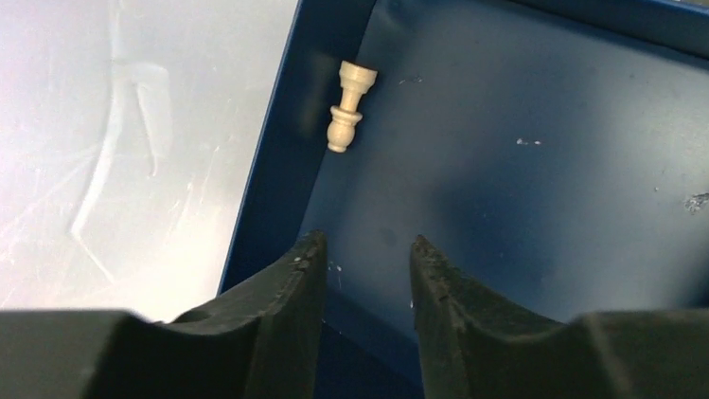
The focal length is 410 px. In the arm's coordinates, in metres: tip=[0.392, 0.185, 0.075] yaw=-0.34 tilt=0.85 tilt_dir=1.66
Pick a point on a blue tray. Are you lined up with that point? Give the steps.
Blue tray: at (566, 152)
Going straight down, the gripper lands at: (416, 218)
Gap right in the image ≈ 0.065 m
Gap up in the image ≈ 0.032 m
Image right, in the arm's axes = (cos(yaw), sin(yaw)) = (cos(-0.34), sin(-0.34)) = (0.943, -0.333)
Image up, in the arm's axes = (-sin(yaw), cos(yaw)) = (0.333, 0.943)
Move = gap right * image right + gap up * image up = 0.065 * (0.943, -0.333) + 0.032 * (0.333, 0.943) = (0.072, 0.009) m
New position = tip + move = (0.392, 0.185) + (0.072, 0.009) = (0.464, 0.194) m
Distance to move = sqrt(0.072^2 + 0.009^2) = 0.073 m
Lined up (within 0.02 m)? 0.073 >= 0.02, so no
